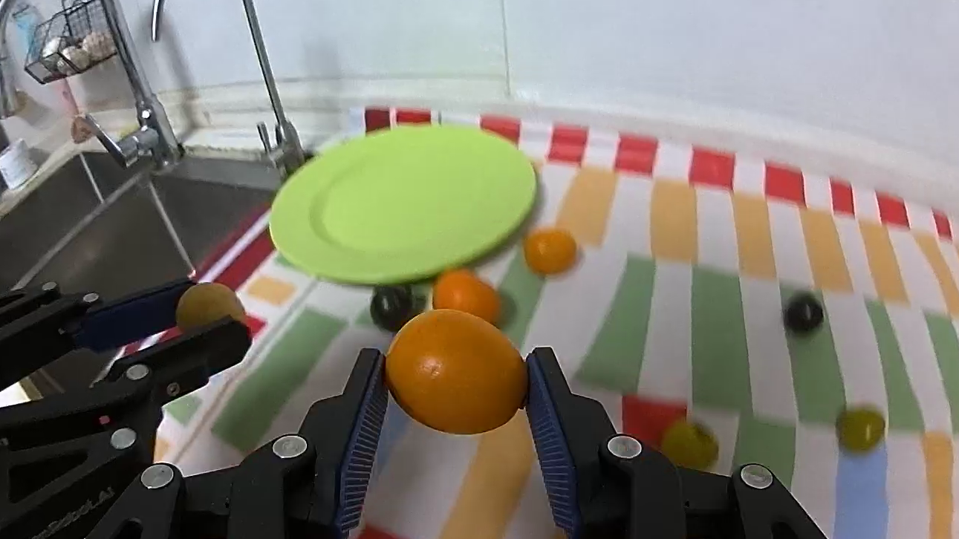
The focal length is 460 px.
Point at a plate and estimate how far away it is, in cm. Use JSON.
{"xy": [405, 203], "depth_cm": 37.0}
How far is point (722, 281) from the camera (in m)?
0.271
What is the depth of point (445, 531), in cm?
17.5
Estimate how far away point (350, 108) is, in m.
0.496
